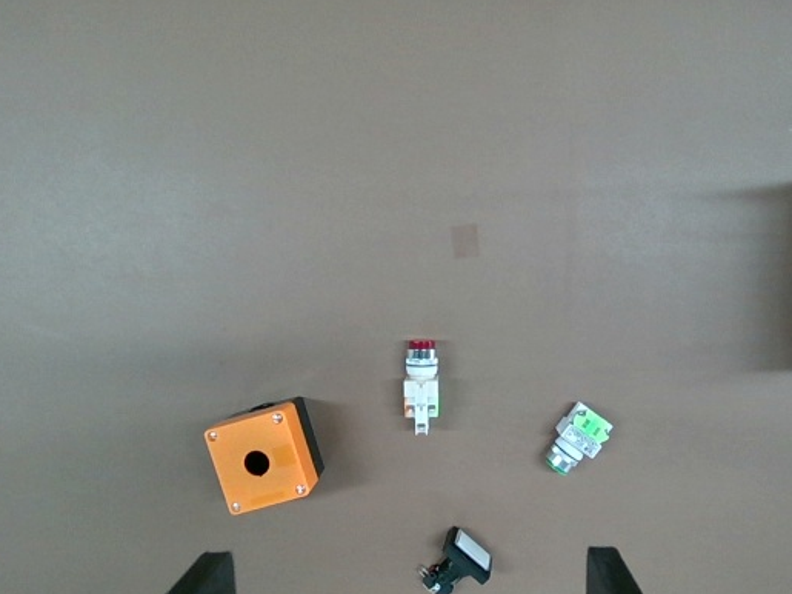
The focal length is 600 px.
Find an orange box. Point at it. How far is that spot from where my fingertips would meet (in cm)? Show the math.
Where the fingertips would meet: pixel (414, 563), depth ≈ 16.4 cm
Orange box: pixel (265, 453), depth ≈ 50.0 cm
Forward = object depth - fingertip depth = 50.0 - 16.4 = 33.6 cm
Right of the fingertips ≈ -14.7 cm
Down from the fingertips ≈ 3.5 cm
Total distance = √(forward² + right² + down²) = √(33.6² + (-14.7)² + 3.5²) = 36.8 cm
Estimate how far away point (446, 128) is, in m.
0.534
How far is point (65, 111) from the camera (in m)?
0.531
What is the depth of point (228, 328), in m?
0.553
